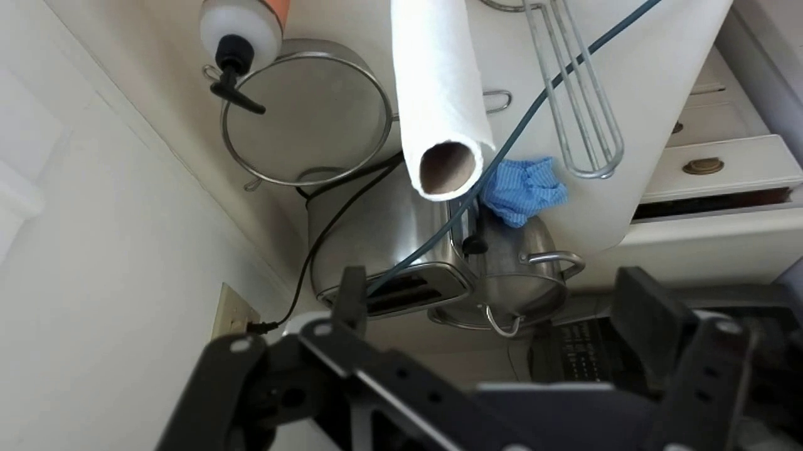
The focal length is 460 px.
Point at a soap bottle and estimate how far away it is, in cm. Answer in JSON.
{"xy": [241, 22], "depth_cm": 36.2}
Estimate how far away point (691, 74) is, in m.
0.573
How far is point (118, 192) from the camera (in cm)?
46.0
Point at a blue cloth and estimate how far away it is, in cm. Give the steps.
Position in the image: (525, 190)
Edges: (488, 206), (552, 171)
Size in pixels = √((552 − 488)² + (206 − 171)²) = 73 px
Real size ≈ 10.9 cm
Distance from the camera = focal length × real size ÷ size in pixels = 460 × 10.9 ÷ 73 = 68.7 cm
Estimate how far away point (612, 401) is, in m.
0.092
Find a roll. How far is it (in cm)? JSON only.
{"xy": [447, 135], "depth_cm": 26.0}
